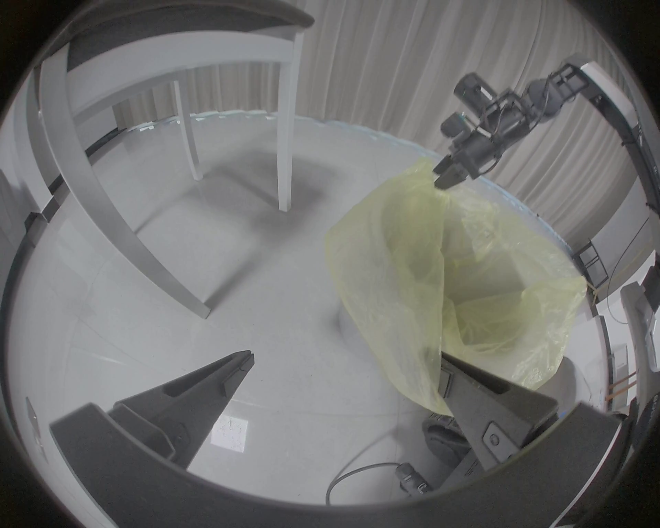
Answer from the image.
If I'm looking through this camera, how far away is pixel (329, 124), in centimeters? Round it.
105 centimeters
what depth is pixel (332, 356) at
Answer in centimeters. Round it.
30 centimeters
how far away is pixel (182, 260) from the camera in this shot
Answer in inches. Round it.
14 inches
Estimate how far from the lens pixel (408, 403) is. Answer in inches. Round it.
11 inches
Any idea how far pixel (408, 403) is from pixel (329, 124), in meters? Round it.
1.49 meters
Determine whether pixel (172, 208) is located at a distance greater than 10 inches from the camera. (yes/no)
yes
